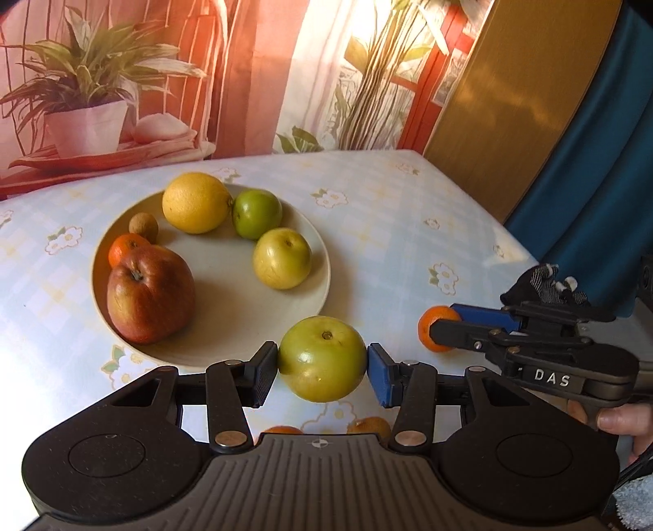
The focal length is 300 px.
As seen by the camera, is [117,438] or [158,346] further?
[158,346]

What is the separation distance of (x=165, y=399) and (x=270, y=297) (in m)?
0.172

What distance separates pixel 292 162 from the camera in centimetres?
40.1

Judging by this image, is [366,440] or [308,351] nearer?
[366,440]

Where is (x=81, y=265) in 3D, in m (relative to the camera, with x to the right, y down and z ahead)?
(-0.215, -0.009, 0.213)

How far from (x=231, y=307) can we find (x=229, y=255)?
0.053 meters

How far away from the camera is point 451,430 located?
203 millimetres

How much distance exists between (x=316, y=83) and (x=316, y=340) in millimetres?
478

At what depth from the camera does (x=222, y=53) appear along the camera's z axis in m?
0.338

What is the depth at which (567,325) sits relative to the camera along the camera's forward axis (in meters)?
0.168

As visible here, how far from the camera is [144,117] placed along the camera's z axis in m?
0.353

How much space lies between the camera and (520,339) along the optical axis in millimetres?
149

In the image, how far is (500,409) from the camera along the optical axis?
64mm

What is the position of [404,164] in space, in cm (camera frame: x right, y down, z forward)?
(14.6, -19.1, 49.4)

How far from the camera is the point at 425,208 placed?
406 mm

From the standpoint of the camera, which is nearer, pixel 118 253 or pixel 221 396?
pixel 221 396

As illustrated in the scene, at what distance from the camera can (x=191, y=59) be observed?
32.2cm

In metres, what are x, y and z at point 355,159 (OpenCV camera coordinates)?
(0.054, -0.182, 0.455)

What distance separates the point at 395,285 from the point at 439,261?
0.271ft

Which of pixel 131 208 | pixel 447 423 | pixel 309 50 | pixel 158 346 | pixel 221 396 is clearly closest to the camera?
pixel 221 396

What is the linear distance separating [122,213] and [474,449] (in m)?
0.287

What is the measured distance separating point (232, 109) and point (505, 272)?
0.475 m

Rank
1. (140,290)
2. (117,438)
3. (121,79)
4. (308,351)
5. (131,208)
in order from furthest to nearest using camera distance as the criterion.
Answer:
(121,79)
(131,208)
(140,290)
(308,351)
(117,438)
